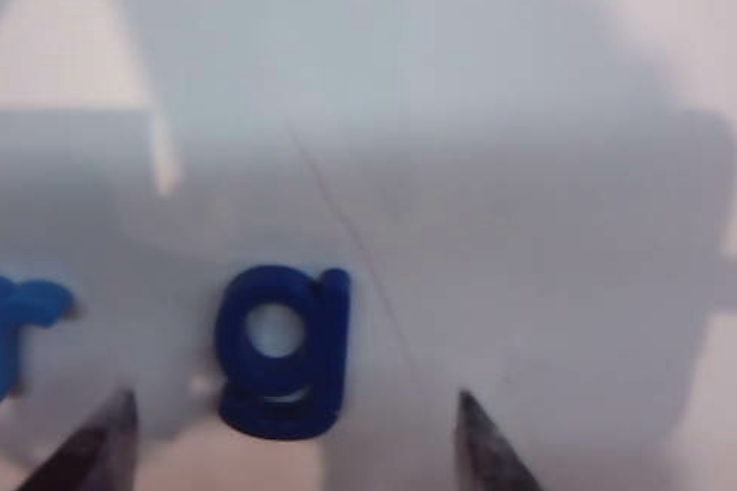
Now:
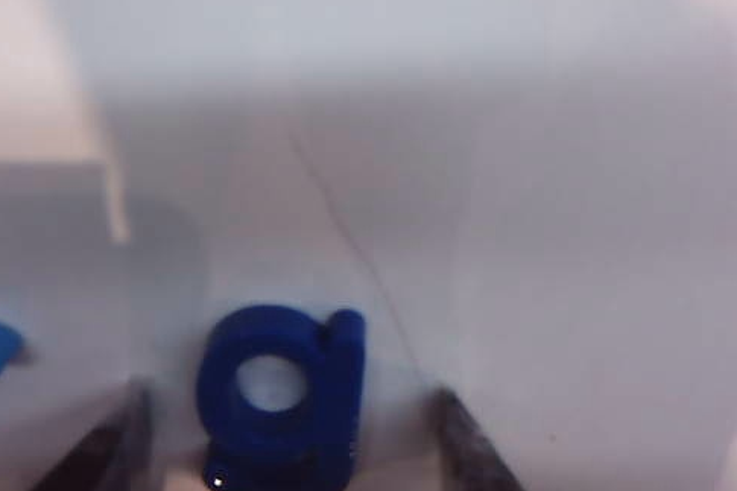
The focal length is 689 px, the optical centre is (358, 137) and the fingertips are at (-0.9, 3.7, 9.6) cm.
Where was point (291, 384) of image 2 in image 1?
[291, 333]
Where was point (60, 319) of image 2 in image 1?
[103, 280]
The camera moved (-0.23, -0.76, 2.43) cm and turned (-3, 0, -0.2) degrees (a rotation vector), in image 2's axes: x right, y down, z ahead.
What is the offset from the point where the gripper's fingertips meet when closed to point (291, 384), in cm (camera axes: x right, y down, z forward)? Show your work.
Match in image 1: (291, 333)
Lens distortion: small
Without the rotation = (291, 333) rotated by (3, 0, 0.2) degrees = (291, 294)
Shift in y = 294 - 384 = -90 px
Pixels from centre = 294 - 137 = 157 px
Depth = (focal length · move down - pixels from centre · move ahead) / shift = (689 · (-0.76) - 157 · 2.43) / (-90) = (-523.64 - 381.51) / (-90) = -905.15 / (-90) = 10.1 cm
Right of the camera = (x - centre x) · depth / focal length = (291 - 358) · 10.1 / 689 = -1.0 cm
Down from the camera = (y - centre y) · depth / focal length = (384 - 137) · 10.1 / 689 = 3.6 cm
Offset = (right, down, depth) - fingertips = (-1.0, 3.6, 10.1) - (-0.9, 3.7, 9.6) = (-0.1, -0.1, 0.5) cm
If I closed now, would that point be between the fingertips? maybe
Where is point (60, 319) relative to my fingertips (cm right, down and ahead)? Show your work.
Match in image 1: (103, 280)
Lens distortion: small
Without the rotation = (103, 280) rotated by (3, 0, 0.2) degrees = (105, 242)
Shift in y = 242 - 319 = -77 px
Pixels from centre = 242 - 137 = 105 px
Depth = (focal length · move down - pixels from centre · move ahead) / shift = (689 · (-0.76) - 105 · 2.43) / (-77) = (-523.64 - 255.15) / (-77) = -778.79 / (-77) = 10.1 cm
Right of the camera = (x - centre x) · depth / focal length = (60 - 358) · 10.1 / 689 = -4.4 cm
Down from the camera = (y - centre y) · depth / focal length = (319 - 137) · 10.1 / 689 = 2.7 cm
Offset = (right, down, depth) - fingertips = (-4.4, 2.7, 10.1) - (-0.9, 3.7, 9.6) = (-3.5, -1.0, 0.5) cm
If I closed now, would that point be between the fingertips? maybe
